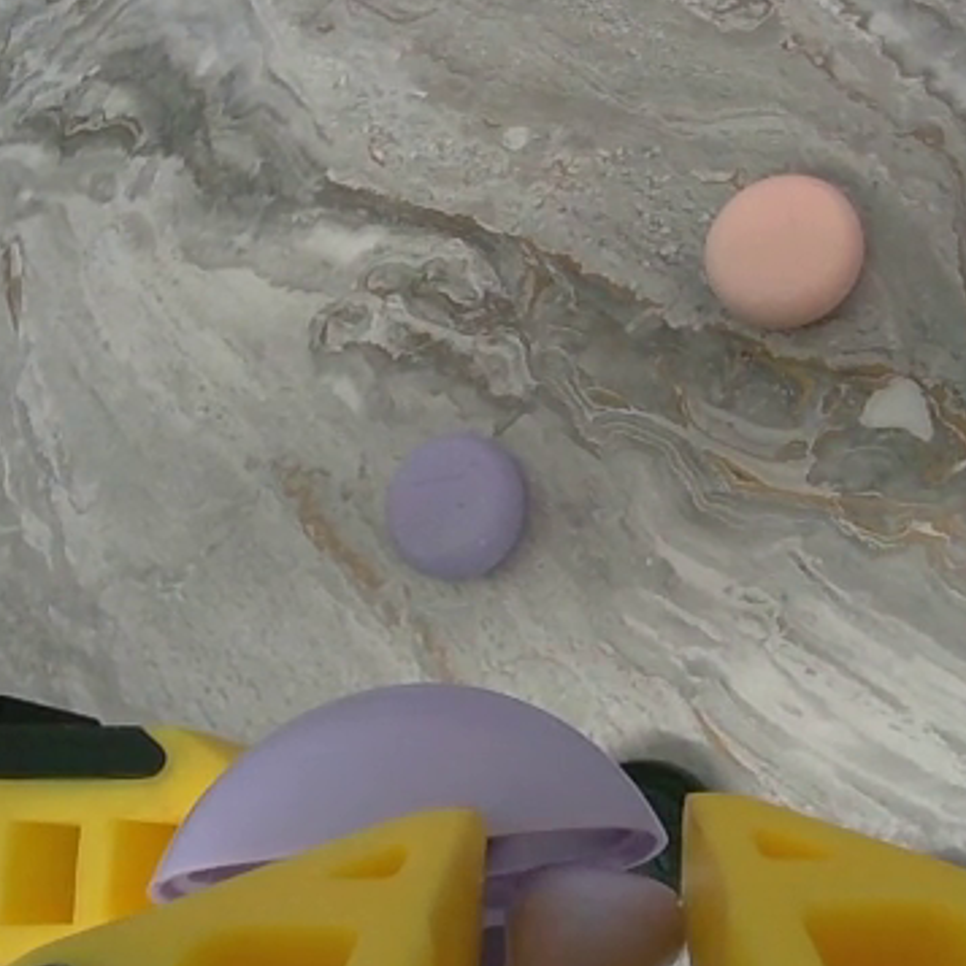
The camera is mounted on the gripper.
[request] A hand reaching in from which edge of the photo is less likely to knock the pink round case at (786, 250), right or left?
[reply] left
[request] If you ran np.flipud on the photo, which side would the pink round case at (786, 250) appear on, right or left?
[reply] right
